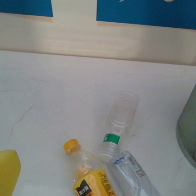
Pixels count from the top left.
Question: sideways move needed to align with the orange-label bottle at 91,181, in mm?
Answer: Left by 28 mm

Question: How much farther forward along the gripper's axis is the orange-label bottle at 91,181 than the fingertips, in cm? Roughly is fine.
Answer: Around 13 cm

